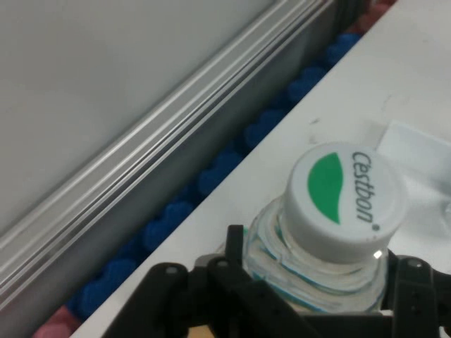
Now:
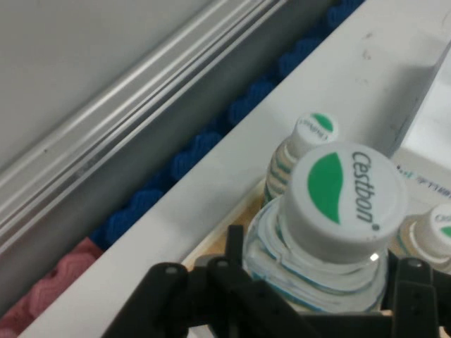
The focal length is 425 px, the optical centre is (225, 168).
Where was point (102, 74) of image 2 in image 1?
[77, 161]
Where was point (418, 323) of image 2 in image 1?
on the gripper
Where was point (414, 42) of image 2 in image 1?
[357, 127]
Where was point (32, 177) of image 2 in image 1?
[9, 258]
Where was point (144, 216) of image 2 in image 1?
[109, 298]
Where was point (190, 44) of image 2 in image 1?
[159, 127]
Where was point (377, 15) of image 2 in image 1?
[324, 102]
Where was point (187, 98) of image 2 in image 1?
[159, 173]
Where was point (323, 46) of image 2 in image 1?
[276, 131]
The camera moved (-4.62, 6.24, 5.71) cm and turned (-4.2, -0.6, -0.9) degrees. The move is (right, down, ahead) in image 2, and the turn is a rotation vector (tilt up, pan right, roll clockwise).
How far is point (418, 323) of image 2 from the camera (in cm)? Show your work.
Same point in image 1: it moves with the camera, so can't triangulate
Depth ≈ 9.9 cm
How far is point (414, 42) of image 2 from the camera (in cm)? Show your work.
Same point in image 1: (357, 127)
Lens distortion: small
Corrected for the turn = (357, 127) rotated by (4.2, 0.6, 0.9) degrees = (364, 97)
Shift in y = 97 − 42 = 55 px
Pixels from centre = 97 − 168 = -71 px
Depth = (focal length × move down − pixels from centre × move ahead) / shift = (425 × 6.24 − (-71) × 5.71) / 55 = (2652 − (-405.41)) / 55 = 3057.41 / 55 = 55.6 cm
